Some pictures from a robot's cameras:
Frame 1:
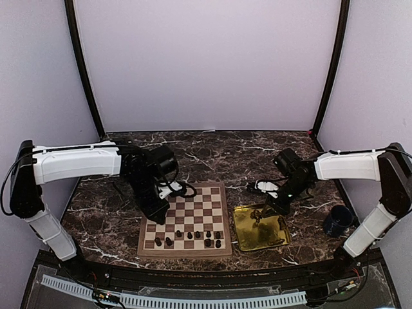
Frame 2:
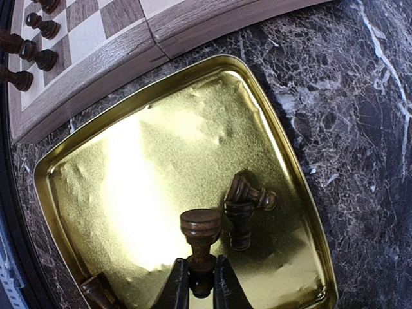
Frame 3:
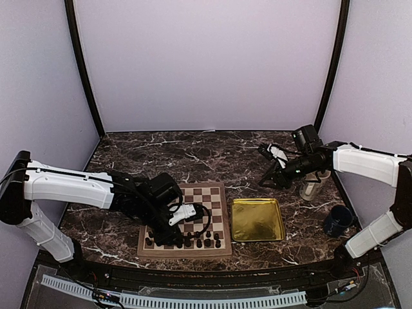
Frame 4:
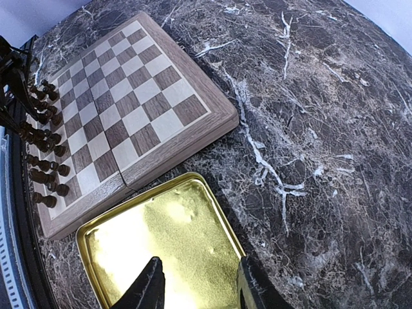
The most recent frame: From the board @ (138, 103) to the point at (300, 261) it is 0.256 meters.
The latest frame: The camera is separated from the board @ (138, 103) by 0.261 meters.
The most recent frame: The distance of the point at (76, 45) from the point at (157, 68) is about 0.290 meters.
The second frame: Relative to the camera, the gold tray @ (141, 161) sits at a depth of 0.134 meters.
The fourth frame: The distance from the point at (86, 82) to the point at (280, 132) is 0.291 meters.
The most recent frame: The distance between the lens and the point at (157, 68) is 0.275 meters.
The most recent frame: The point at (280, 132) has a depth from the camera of 0.246 meters.
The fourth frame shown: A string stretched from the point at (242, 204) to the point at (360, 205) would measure 0.137 meters.
